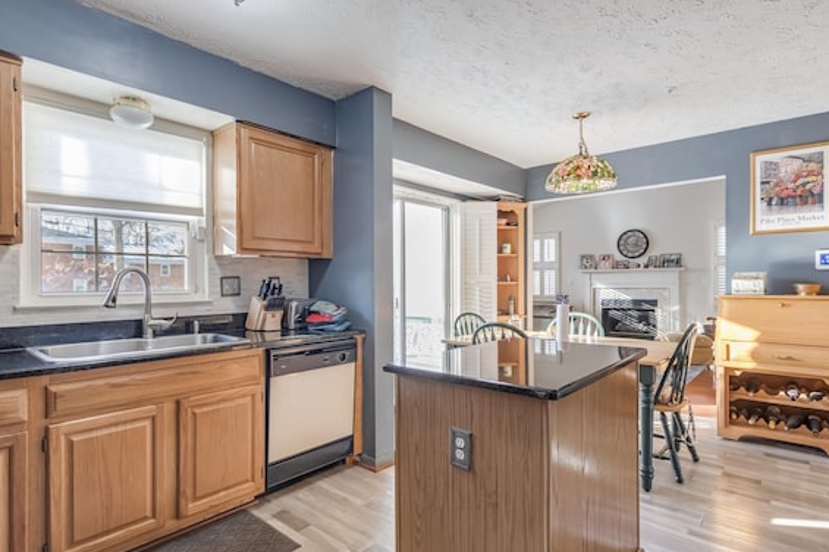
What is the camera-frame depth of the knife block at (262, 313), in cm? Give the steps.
Opposite edges: (246, 314), (283, 314)
Actual size across the view ≈ 23.8 cm
Size in pixels = 283 - 246 = 37 px
Focal length ≈ 460 px
Depth = focal length × actual size / size in pixels = 460 × 23.8 / 37 = 295.9 cm
